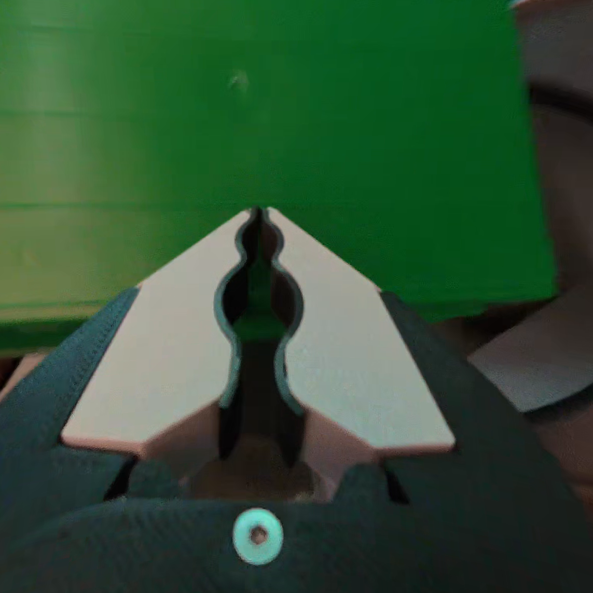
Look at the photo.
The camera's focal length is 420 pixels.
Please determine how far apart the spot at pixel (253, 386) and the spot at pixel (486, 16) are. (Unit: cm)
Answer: Approx. 25.8 cm
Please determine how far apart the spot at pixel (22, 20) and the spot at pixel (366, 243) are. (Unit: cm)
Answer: Approx. 14.4 cm
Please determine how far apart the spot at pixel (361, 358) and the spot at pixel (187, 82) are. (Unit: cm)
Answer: Approx. 11.8 cm
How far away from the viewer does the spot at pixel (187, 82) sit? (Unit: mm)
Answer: Approx. 140 mm
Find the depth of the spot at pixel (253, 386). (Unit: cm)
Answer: Approx. 31.4 cm
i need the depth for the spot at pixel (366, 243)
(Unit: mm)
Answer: Approx. 154 mm
